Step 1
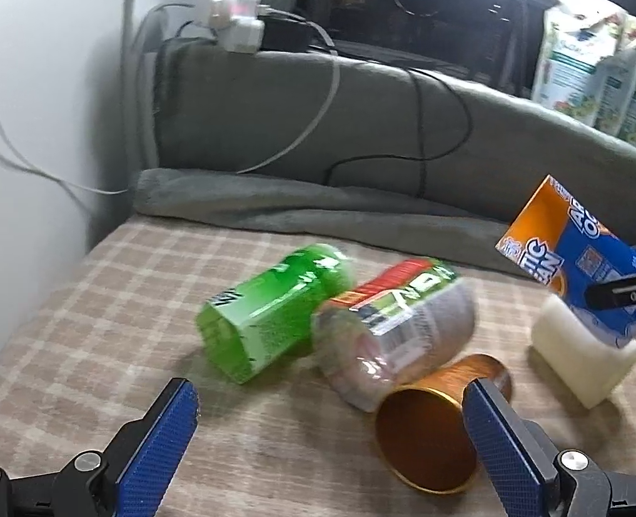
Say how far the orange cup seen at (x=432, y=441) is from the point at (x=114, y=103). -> 19.6 inches
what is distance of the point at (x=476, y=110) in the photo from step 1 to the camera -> 15.0 inches
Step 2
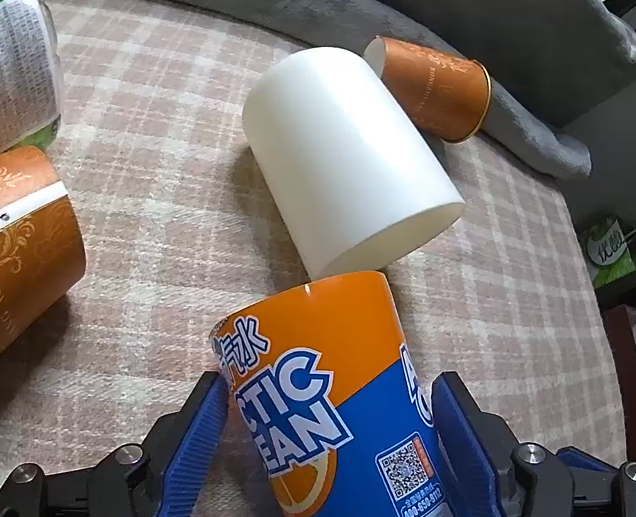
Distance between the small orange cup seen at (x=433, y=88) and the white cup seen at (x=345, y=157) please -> 5.6 inches
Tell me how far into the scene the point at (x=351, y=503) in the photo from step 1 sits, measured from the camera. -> 7.4 inches
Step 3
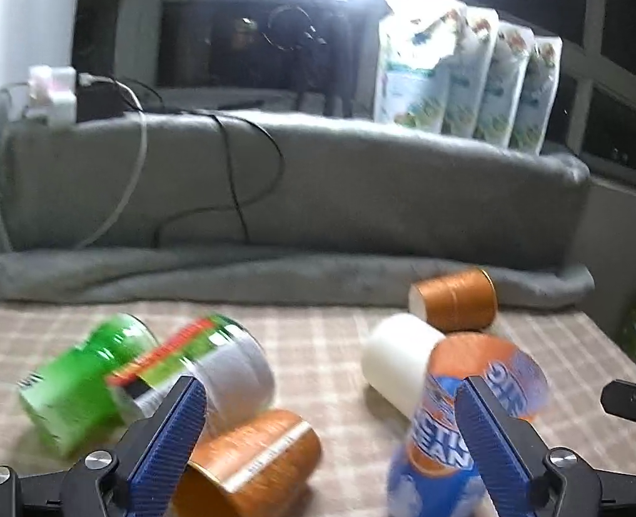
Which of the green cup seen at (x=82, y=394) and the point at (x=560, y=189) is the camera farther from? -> the point at (x=560, y=189)
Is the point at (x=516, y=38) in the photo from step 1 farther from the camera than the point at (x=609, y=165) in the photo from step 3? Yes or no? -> no
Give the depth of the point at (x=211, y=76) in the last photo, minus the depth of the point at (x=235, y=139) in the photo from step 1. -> 24.8 inches
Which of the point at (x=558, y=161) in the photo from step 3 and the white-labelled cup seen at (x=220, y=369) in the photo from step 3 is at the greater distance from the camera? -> the point at (x=558, y=161) in the photo from step 3
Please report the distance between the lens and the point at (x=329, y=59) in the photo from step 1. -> 15.1 inches
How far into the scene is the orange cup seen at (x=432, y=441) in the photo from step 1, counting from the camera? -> 8.6 inches
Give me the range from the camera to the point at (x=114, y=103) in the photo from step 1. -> 16.3 inches
